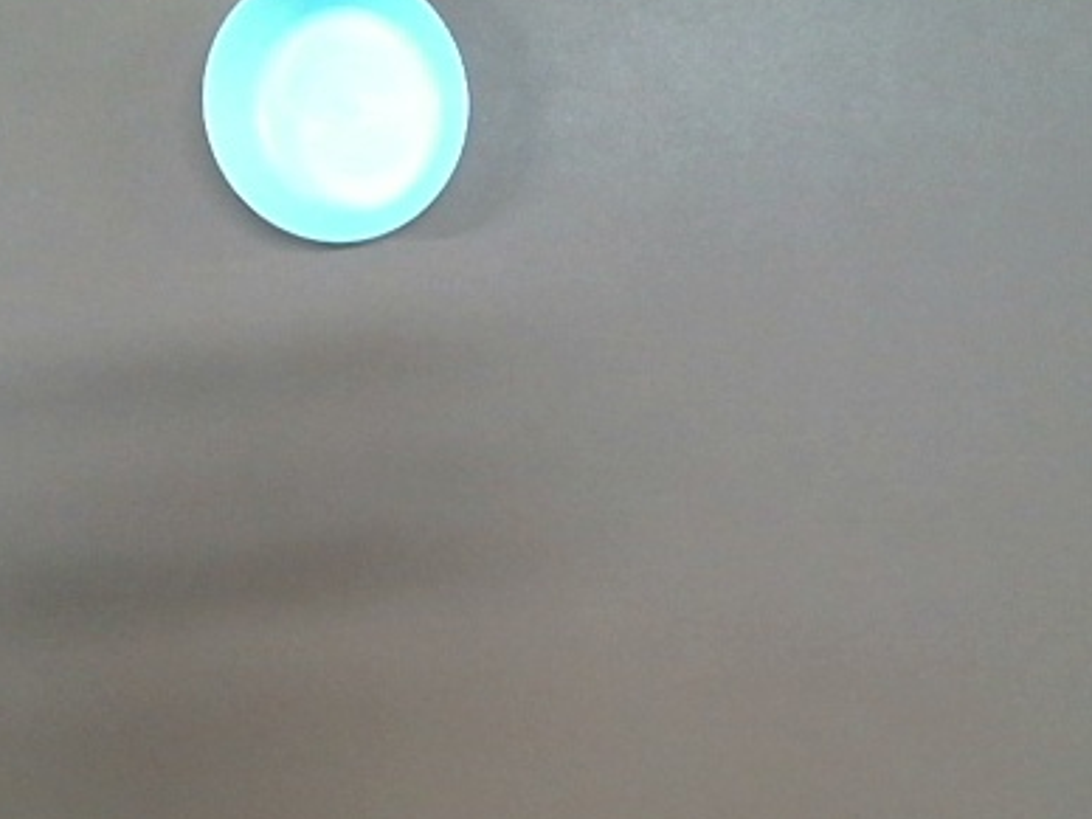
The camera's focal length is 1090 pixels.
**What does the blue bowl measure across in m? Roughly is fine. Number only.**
0.13

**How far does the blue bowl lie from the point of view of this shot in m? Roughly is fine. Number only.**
0.52

